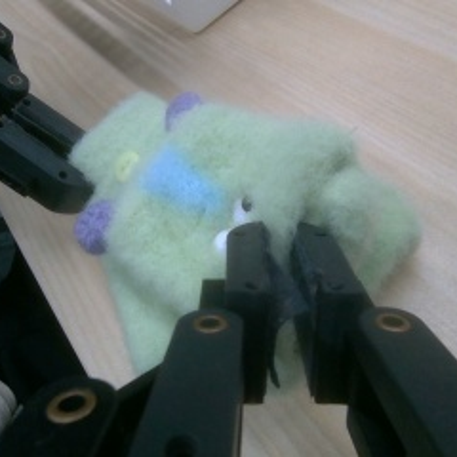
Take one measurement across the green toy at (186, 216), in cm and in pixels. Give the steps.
Real span ≈ 8.6 cm
Edges: (87, 250), (354, 159)
Apparent span = √((354 - 87)² + (250 - 159)²) = 282 px
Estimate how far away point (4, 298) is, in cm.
28.1
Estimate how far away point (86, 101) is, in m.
0.23
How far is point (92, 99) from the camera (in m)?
0.23
